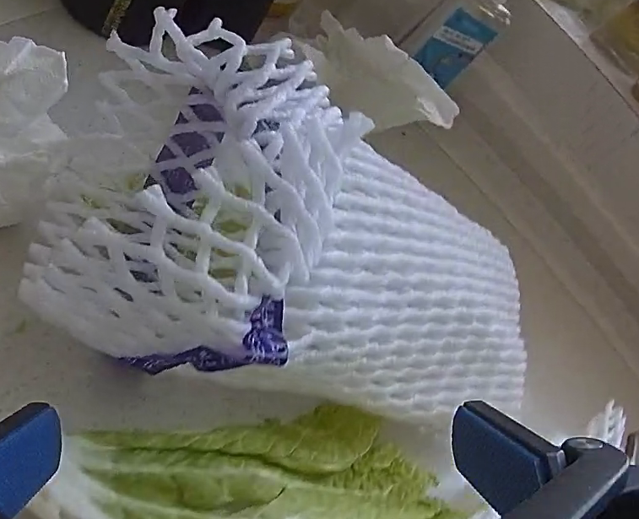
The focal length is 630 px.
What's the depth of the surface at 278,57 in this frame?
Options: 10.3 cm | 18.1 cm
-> 18.1 cm
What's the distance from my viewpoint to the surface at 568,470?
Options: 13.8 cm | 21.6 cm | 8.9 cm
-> 8.9 cm
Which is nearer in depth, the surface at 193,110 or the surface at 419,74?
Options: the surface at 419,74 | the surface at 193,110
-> the surface at 193,110
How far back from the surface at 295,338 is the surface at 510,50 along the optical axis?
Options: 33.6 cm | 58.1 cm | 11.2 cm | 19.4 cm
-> 19.4 cm
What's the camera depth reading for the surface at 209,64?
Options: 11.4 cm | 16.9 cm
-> 16.9 cm
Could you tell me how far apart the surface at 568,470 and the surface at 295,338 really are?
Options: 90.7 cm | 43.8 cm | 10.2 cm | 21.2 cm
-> 10.2 cm
